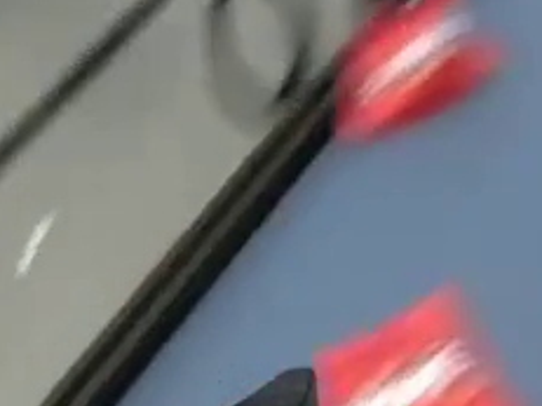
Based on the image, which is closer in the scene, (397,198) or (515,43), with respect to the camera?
(397,198)

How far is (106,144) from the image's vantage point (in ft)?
5.436

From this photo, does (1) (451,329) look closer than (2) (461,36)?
Yes

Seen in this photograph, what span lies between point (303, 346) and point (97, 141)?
137.8cm

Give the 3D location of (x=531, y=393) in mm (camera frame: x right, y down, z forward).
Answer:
(112, 82, 309)

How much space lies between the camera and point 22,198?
1644mm

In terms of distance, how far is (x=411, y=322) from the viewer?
1.107 feet

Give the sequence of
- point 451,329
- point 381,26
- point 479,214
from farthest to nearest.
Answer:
point 381,26
point 479,214
point 451,329

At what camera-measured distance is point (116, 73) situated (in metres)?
1.767

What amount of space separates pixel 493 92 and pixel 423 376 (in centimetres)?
16.8

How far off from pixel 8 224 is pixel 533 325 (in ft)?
4.712

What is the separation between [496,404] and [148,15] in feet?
5.403

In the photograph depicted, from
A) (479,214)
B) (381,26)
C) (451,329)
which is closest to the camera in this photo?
(451,329)

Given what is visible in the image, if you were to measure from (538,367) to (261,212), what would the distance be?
0.160 metres

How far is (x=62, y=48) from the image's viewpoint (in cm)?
187.3

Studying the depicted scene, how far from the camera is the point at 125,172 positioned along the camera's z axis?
1600 millimetres

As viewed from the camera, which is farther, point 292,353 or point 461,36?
point 461,36

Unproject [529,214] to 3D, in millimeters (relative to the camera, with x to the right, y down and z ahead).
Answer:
(125, 5, 356)

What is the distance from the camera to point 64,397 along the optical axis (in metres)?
0.357

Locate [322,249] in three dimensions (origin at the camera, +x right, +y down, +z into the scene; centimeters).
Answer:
(2.7, 2.4, 38.0)

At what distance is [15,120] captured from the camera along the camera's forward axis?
1.770m

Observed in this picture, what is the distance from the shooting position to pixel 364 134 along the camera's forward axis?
1.349ft

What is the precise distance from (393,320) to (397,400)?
0.041 metres
